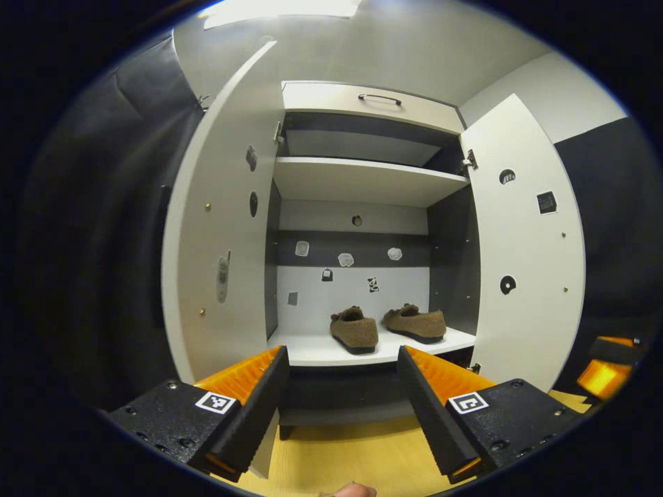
Query: How much farther from the viewer is the dark handle at x=361, y=96 than point x=228, y=378 in centimeters? Answer in a sentence.
Result: The difference in camera distance, the dark handle at x=361, y=96 minus point x=228, y=378, is 34.9 centimetres.
Query: How much farther from the viewer is point x=360, y=233 than point x=216, y=365 in centimeters? Answer in a sentence.
Result: The difference in camera distance, point x=360, y=233 minus point x=216, y=365, is 50.7 centimetres.
Query: How much farther from the viewer is point x=256, y=118 than point x=220, y=172 in centimeters? Answer in a sentence.
Result: The difference in camera distance, point x=256, y=118 minus point x=220, y=172, is 6.9 centimetres.
Query: How much farther from the viewer is point x=271, y=239 than point x=512, y=299 in centimeters? Answer in a sentence.
Result: The difference in camera distance, point x=271, y=239 minus point x=512, y=299, is 23.1 centimetres.
Query: The dark handle at x=361, y=96 is how far from point x=360, y=233 in centimeters? Answer in a sentence.
Result: The straight-line distance between point x=360, y=233 and the dark handle at x=361, y=96 is 45.1 centimetres.
